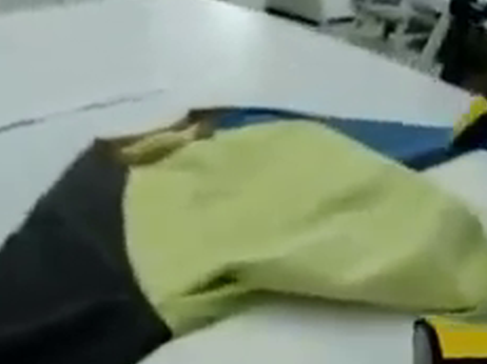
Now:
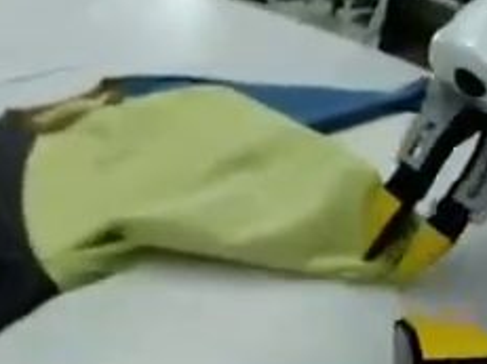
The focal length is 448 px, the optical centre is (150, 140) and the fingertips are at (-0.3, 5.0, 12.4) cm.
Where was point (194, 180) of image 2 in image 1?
[300, 220]
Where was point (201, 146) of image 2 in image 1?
[304, 184]
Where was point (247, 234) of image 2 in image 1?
[357, 276]
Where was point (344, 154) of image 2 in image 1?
[439, 192]
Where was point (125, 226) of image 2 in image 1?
[238, 269]
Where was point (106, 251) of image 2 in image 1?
[219, 295]
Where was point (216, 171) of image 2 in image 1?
[321, 211]
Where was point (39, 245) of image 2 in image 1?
[148, 287]
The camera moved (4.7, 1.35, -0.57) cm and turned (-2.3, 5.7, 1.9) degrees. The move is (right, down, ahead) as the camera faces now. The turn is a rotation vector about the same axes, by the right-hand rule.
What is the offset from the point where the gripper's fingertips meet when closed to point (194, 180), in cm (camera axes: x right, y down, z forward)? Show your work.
Same point in image 1: (300, 220)
Lens distortion: too large to triangulate
Estimated depth ≈ 33.1 cm
Right of the camera = (x - centre x) · depth / focal length = (194 - 150) · 33.1 / 448 = 3.3 cm
Down from the camera = (y - centre y) · depth / focal length = (180 - 140) · 33.1 / 448 = 3.0 cm
From the fingertips = (right, down, depth) - fingertips = (3.3, 3.0, 33.1) - (-0.3, 5.0, 12.4) = (3.6, -2.0, 20.7) cm
Between the fingers? no
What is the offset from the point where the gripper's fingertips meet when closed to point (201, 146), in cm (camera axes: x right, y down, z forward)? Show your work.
Same point in image 1: (304, 184)
Lens distortion: too large to triangulate
Estimated depth ≈ 36.0 cm
Right of the camera = (x - centre x) · depth / focal length = (201 - 150) · 36.0 / 448 = 4.1 cm
Down from the camera = (y - centre y) · depth / focal length = (146 - 140) · 36.0 / 448 = 0.5 cm
From the fingertips = (right, down, depth) - fingertips = (4.1, 0.5, 36.0) - (-0.3, 5.0, 12.4) = (4.4, -4.5, 23.6) cm
Between the fingers? no
